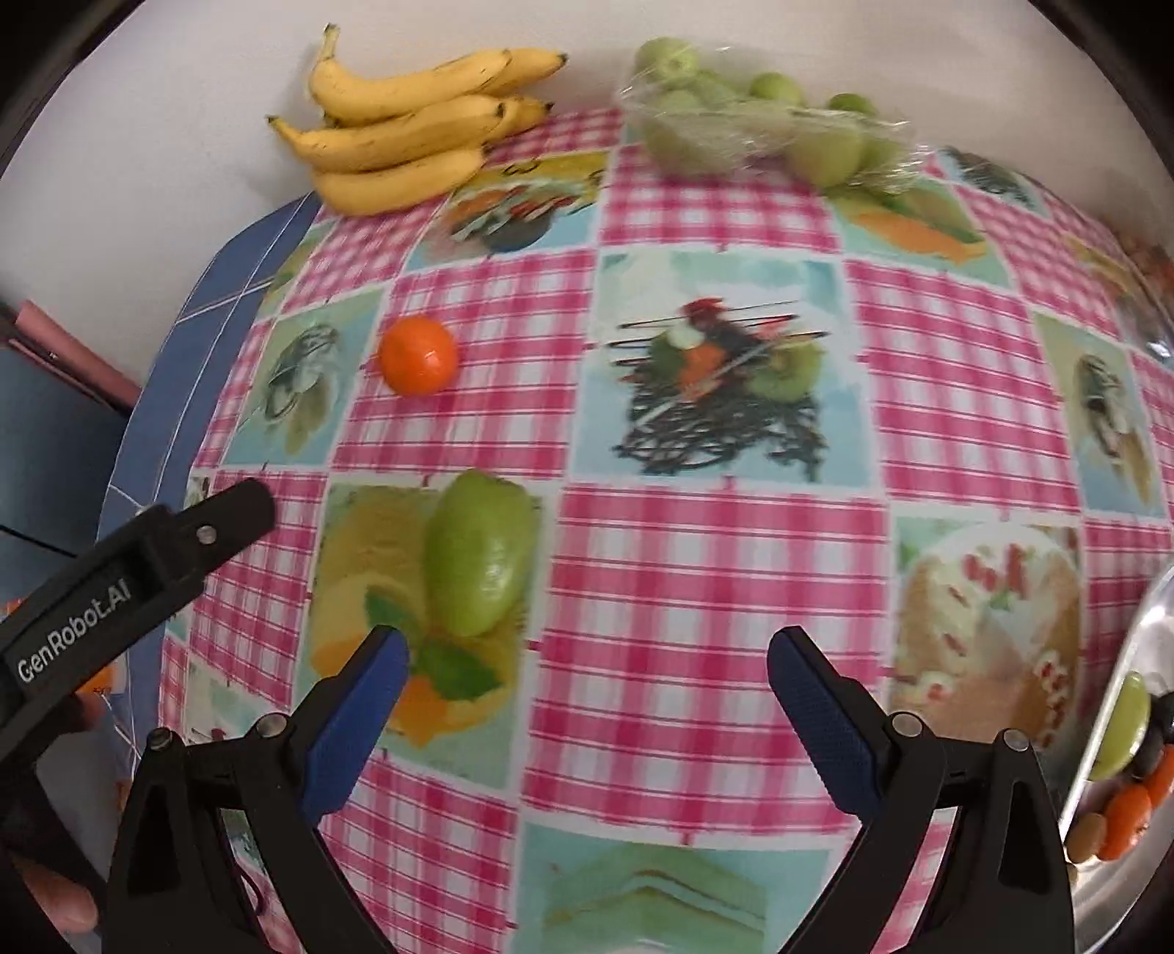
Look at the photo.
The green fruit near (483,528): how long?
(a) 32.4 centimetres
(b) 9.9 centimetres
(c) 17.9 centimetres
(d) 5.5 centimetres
(d)
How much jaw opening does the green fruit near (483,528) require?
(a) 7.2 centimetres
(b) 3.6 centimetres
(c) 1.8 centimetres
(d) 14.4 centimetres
(b)
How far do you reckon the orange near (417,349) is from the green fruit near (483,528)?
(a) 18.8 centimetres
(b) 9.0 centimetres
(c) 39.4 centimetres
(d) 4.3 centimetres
(b)
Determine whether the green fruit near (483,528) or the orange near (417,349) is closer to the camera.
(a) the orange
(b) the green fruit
(b)
